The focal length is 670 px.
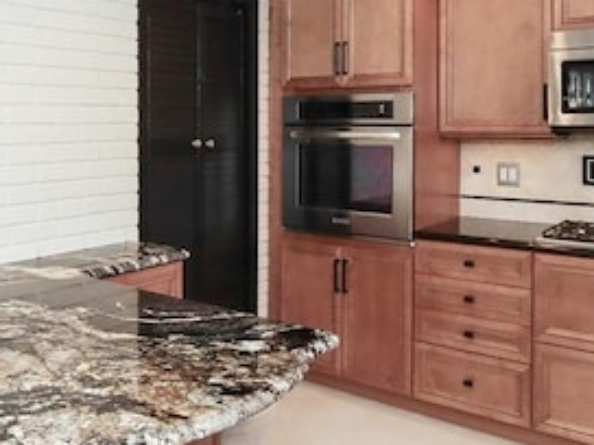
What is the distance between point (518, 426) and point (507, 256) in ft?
2.50

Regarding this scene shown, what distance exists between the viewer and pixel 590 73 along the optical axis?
314 centimetres

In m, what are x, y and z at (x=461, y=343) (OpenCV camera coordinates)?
(0.76, 0.55, 3.35)

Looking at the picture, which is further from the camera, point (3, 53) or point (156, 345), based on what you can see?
point (3, 53)

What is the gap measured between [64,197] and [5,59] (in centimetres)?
61

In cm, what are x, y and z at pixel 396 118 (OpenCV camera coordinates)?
(49, -53, 340)

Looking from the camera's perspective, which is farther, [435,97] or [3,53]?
[435,97]

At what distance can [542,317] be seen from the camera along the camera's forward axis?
10.3 feet

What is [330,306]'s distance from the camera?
12.2ft

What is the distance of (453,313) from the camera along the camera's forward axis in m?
3.36

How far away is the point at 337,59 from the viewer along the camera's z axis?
11.6ft

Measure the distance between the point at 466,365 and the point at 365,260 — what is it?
678mm

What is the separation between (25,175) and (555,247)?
7.38ft

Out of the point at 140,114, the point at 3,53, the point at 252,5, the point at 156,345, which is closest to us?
the point at 156,345

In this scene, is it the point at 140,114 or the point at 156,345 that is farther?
the point at 140,114

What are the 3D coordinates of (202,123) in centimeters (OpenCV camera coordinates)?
(-50, -53, 347)

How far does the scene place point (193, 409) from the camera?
4.09ft

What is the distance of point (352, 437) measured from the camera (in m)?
3.29

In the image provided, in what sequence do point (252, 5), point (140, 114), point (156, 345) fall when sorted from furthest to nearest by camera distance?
point (252, 5) > point (140, 114) > point (156, 345)

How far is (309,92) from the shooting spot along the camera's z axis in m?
3.69

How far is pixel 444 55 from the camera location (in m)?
3.53

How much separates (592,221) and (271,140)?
67.0 inches

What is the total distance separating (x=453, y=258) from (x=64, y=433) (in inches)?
96.7
